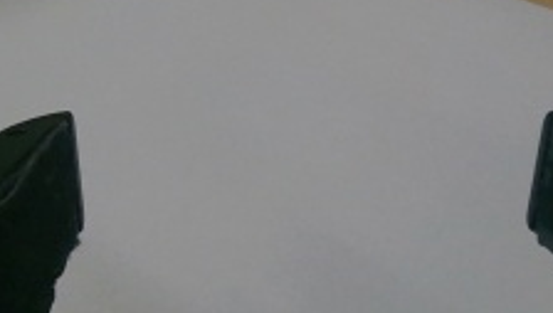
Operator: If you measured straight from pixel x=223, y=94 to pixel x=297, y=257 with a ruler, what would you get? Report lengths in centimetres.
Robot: 10.1 cm
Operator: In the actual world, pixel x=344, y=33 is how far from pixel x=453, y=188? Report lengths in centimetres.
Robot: 13.0 cm
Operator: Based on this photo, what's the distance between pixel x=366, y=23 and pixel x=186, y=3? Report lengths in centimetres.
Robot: 11.6 cm
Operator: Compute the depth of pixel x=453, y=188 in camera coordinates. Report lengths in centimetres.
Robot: 23.8 cm
